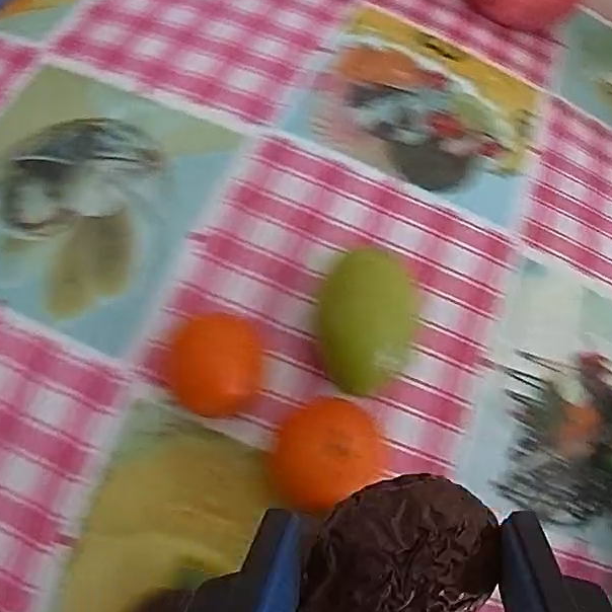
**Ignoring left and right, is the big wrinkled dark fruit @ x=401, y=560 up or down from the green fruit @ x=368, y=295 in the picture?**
Down

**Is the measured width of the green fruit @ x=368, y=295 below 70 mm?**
Yes

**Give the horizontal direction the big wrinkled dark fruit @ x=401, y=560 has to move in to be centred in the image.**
Left

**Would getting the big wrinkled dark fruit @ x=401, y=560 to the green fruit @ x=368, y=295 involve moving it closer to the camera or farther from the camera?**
Farther

